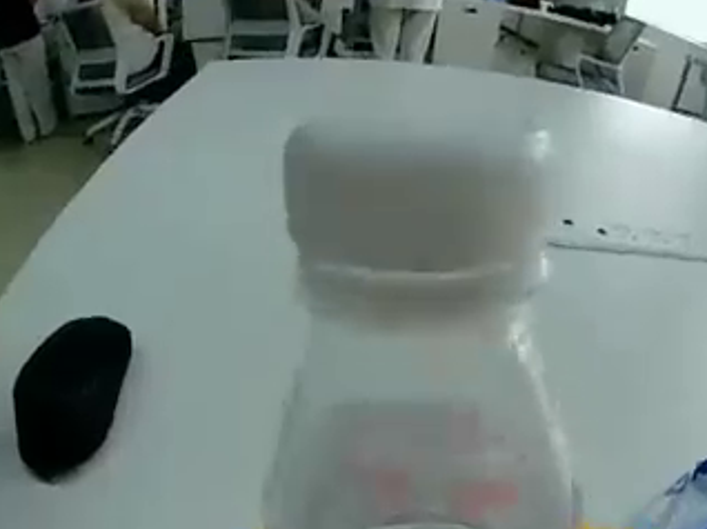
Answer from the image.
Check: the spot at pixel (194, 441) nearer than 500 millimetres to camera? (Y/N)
Y
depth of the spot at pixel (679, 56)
2801 millimetres
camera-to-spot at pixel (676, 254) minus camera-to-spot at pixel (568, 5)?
-2553 millimetres
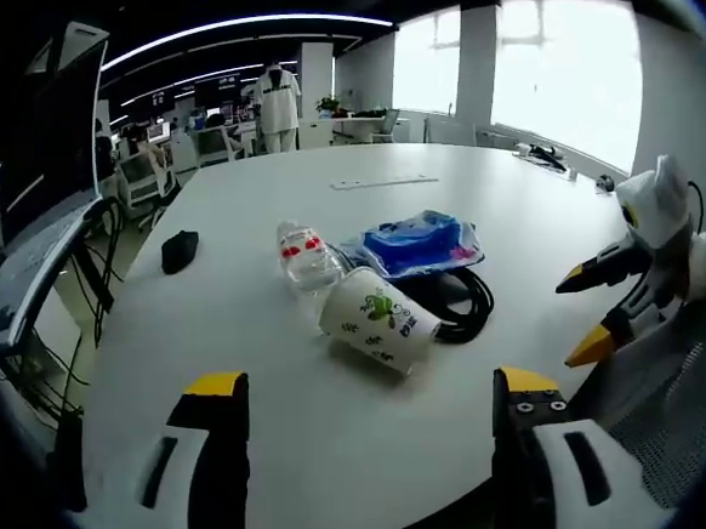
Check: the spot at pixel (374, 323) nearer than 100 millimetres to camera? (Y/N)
N
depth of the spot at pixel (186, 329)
237 millimetres
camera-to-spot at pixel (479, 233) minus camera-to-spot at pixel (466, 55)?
-1865 millimetres
